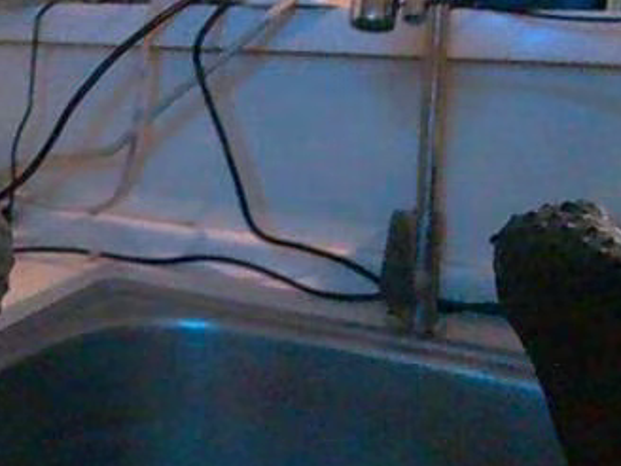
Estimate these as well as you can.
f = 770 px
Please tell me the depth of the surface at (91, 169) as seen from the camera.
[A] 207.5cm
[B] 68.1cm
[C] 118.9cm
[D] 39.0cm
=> [B] 68.1cm
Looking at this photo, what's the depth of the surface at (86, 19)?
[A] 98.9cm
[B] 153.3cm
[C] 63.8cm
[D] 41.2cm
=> [C] 63.8cm
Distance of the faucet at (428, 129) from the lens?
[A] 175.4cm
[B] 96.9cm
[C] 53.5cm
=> [C] 53.5cm
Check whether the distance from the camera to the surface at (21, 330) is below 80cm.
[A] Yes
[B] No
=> [A] Yes
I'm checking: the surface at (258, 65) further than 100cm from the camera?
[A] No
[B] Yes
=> [A] No
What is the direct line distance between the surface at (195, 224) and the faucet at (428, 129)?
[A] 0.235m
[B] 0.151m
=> [A] 0.235m
